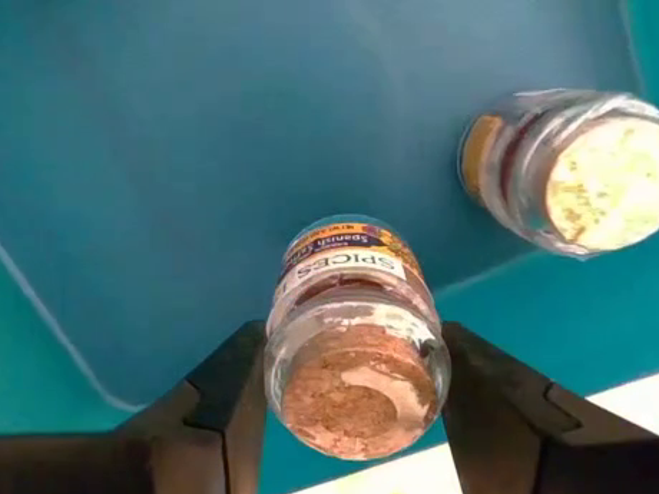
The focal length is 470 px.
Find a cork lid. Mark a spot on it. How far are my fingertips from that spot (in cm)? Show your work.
Where the fingertips would meet: at (358, 339), depth ≈ 10.9 cm
Cork lid: at (353, 364), depth ≈ 8.4 cm
Ahead = object depth − fingertip depth = 8.4 − 10.9 = -2.5 cm
Right of the fingertips ≈ -0.3 cm
Down from the fingertips ≈ 0.0 cm
Straight-line distance = √(ahead² + right² + down²) = √((-2.5)² + (-0.3)² + 0.0²) = 2.5 cm
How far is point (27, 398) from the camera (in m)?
0.172
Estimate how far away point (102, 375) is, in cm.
20.0
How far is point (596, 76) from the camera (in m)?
0.151
